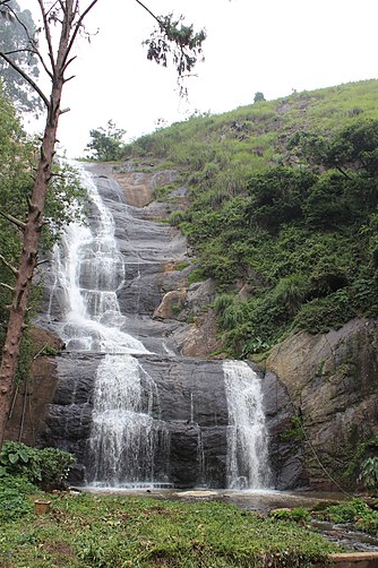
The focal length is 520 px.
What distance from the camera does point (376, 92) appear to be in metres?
53.8

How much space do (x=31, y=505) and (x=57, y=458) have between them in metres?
3.85

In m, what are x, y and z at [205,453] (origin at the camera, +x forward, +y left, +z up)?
(16.35, -0.52, -5.35)

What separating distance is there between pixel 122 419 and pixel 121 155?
40718mm

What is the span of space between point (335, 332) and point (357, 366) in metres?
1.78

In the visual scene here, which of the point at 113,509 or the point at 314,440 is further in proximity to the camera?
the point at 314,440

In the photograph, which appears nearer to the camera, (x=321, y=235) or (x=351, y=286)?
(x=351, y=286)

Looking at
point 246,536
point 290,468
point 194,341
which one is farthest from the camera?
point 194,341

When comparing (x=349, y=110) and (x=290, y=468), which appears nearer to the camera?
(x=290, y=468)

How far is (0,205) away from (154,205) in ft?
87.1

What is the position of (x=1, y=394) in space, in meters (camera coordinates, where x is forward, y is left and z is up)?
(5.92, 2.12, -1.25)

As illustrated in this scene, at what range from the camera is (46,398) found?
17024 mm

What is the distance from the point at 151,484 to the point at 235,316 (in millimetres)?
10235

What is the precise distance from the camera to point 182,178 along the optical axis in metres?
44.2

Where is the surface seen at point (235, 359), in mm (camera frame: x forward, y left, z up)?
(22072, -1996, -3197)

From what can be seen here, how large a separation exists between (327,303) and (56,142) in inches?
577

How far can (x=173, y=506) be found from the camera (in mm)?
10279

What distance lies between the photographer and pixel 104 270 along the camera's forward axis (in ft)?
98.0

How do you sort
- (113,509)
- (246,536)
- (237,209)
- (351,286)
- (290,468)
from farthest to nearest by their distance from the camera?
(237,209) > (351,286) > (290,468) > (113,509) > (246,536)

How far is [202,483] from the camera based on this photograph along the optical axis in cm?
1592

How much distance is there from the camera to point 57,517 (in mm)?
8414

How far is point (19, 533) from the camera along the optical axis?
23.0 feet

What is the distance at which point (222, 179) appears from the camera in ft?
127
